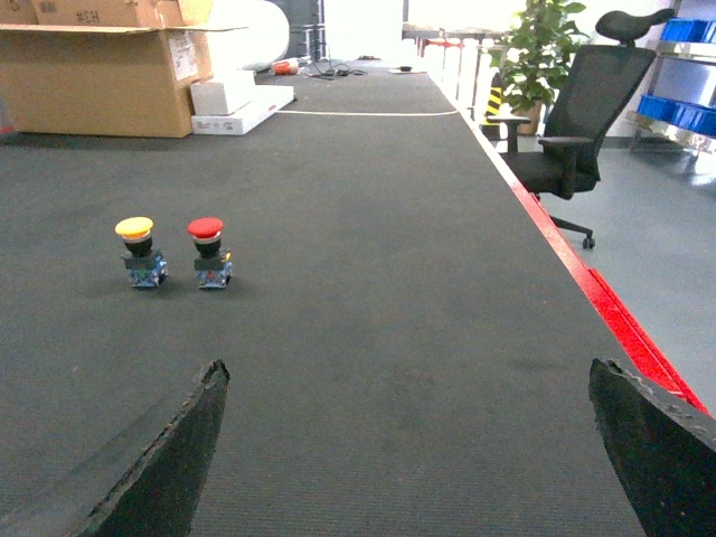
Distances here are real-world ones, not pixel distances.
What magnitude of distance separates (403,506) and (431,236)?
1.431 ft

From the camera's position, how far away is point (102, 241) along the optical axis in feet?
2.107

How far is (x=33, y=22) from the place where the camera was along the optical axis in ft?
3.511

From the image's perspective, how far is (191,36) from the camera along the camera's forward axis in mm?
1136

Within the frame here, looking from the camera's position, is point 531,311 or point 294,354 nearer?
point 294,354

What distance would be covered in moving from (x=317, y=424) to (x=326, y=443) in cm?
2.0

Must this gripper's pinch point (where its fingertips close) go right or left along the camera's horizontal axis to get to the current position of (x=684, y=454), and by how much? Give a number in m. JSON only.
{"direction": "right", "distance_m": 0.044}

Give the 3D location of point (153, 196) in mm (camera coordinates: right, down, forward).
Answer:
(-380, -147, 802)

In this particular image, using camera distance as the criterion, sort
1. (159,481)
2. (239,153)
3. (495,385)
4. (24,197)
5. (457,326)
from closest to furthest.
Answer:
(159,481), (495,385), (457,326), (24,197), (239,153)

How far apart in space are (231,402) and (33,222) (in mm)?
551

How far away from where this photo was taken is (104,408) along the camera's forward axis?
375mm

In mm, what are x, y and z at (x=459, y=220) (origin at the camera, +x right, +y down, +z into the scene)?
(151, -93, 731)

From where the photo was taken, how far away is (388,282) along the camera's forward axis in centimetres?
55.6

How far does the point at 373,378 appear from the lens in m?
0.409

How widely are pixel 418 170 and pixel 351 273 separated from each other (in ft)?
1.472

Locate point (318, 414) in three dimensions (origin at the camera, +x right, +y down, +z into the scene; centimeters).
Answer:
(-4.0, 11.3, 37.3)

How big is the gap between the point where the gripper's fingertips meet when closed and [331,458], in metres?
0.264

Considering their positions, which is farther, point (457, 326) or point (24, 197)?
point (24, 197)

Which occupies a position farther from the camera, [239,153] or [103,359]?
[239,153]

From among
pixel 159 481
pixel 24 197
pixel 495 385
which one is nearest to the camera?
pixel 159 481

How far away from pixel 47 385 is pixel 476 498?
0.374 m

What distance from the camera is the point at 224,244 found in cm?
63.7

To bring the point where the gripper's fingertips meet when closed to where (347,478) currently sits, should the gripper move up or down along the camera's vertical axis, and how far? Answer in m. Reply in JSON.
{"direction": "down", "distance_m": 0.122}

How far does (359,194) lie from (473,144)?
440mm

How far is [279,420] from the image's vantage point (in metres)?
0.366

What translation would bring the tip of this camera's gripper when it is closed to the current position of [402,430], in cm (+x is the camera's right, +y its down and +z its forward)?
(2.0, 9.9, 25.9)

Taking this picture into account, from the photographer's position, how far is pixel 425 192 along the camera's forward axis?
32.91 inches
